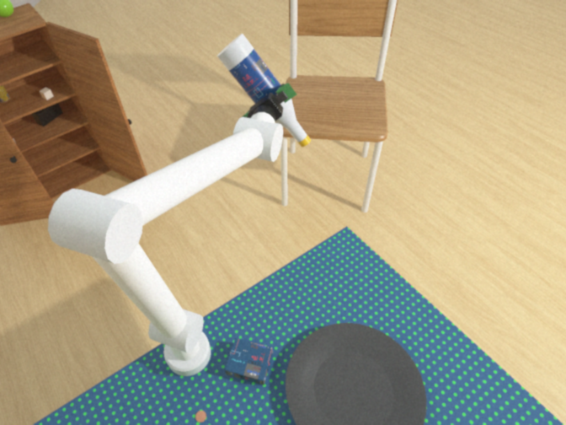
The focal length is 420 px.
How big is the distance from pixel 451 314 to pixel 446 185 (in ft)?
2.315

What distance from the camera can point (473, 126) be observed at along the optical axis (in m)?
2.408

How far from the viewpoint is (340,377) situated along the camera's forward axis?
0.859 metres

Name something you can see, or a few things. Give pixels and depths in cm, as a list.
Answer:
- box (248, 361): 85.6 cm
- plate (354, 379): 85.6 cm
- bottle (258, 82): 96.1 cm

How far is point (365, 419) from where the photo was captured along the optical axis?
2.656ft

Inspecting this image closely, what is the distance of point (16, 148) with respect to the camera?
1681 mm

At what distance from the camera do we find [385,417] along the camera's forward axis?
81.2 centimetres

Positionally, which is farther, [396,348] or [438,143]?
[438,143]

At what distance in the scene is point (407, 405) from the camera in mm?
820

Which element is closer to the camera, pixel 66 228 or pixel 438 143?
pixel 66 228

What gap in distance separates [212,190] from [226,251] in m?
0.388

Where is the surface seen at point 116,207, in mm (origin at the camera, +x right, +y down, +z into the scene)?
(-186, -6, 456)

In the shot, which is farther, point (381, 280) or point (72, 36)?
point (72, 36)

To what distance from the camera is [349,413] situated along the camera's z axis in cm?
81.6

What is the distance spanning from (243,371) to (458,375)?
428 millimetres

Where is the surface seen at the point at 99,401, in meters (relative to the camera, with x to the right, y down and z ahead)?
(-0.373, 0.384, 0.827)

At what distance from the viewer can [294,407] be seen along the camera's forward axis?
80.7 cm

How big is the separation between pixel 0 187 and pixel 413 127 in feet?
6.962
